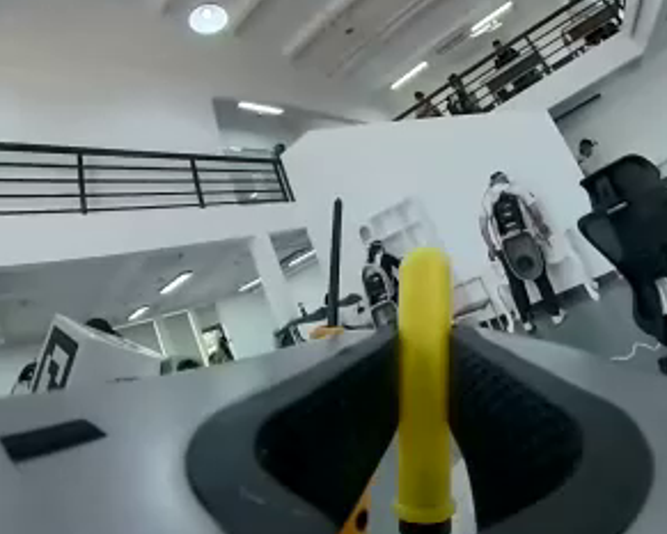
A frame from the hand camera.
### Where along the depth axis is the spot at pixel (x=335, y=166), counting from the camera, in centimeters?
About 494.4 centimeters.

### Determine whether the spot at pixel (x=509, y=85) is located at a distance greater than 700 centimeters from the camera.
No.

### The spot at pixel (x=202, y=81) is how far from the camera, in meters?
About 5.330 meters.

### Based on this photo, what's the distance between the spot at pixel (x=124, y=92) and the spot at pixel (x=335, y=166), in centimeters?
About 327.5 centimeters.

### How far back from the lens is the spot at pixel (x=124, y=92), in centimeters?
About 440.9 centimeters.

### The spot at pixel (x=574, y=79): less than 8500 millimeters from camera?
Yes.

